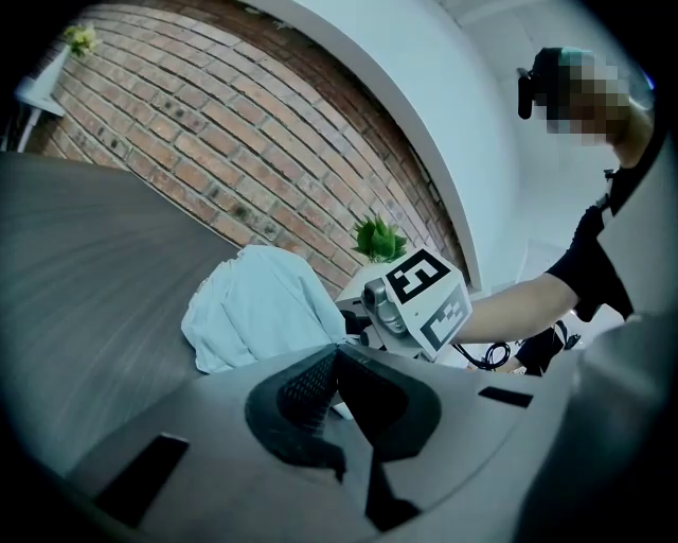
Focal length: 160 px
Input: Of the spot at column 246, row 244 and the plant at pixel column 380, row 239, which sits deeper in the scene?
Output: the spot at column 246, row 244
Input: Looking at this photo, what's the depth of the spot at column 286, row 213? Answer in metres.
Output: 0.456 metres
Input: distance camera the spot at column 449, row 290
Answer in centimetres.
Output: 11.0 centimetres
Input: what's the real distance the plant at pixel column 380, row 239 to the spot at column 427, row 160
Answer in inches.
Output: 19.4 inches
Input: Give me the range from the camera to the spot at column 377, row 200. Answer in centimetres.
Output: 57.5 centimetres
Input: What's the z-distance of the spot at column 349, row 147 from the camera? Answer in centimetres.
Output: 46.3 centimetres
